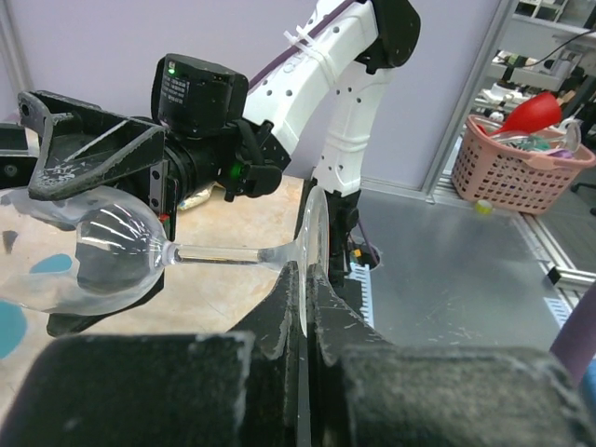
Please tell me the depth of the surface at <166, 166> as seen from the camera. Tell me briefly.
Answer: Roughly 23.1 cm from the viewpoint.
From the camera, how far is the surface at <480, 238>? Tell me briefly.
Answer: Close to 80.0 cm.
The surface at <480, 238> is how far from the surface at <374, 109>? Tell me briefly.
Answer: Close to 45.4 cm.
